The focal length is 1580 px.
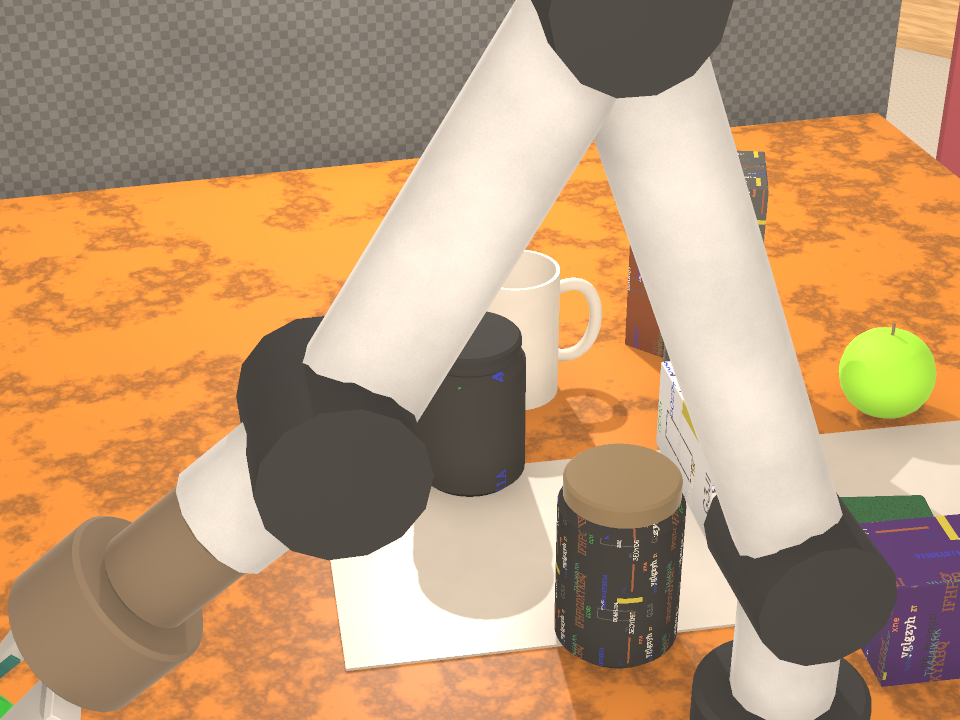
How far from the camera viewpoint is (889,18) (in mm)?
1727

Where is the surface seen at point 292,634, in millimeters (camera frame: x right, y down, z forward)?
(-120, 176, 1008)

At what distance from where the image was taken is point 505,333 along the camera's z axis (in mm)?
1106

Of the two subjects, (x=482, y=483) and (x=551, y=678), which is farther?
(x=482, y=483)

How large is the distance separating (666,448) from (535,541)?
0.14 metres

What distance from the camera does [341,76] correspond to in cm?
161.0

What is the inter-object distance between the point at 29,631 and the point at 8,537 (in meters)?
0.39

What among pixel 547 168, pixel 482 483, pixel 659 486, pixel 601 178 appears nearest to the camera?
pixel 547 168

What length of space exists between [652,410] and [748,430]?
46.0 centimetres

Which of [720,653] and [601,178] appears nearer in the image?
[720,653]

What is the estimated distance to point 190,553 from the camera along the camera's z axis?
71.7 cm

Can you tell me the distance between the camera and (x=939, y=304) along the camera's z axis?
1387 millimetres

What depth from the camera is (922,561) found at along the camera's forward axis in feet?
3.10

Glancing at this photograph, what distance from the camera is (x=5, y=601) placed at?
103.8 cm

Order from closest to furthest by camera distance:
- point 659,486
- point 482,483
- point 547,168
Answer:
point 547,168
point 659,486
point 482,483

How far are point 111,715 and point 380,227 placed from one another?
1.344 feet

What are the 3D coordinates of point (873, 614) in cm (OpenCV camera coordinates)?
(21.0, 13.6, 84.0)

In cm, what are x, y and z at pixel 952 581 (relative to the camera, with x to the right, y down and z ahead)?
(27.9, 13.1, 92.9)

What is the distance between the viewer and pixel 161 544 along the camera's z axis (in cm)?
72.1

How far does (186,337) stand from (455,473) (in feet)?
1.11

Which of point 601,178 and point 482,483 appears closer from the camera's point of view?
point 482,483

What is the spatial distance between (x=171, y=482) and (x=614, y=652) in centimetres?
37.5

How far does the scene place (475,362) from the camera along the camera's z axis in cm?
107.5
